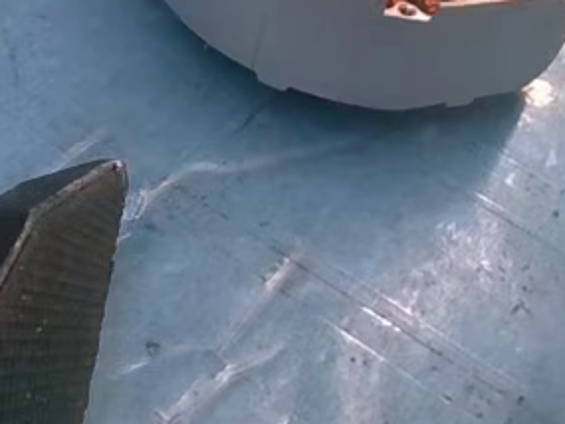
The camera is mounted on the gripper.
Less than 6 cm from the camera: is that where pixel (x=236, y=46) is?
No.

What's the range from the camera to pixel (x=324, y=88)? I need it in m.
0.131

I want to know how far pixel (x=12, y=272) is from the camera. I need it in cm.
7.3

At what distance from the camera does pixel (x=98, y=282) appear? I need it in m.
0.097

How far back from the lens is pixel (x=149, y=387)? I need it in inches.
4.3

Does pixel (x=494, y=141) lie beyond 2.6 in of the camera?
Yes.

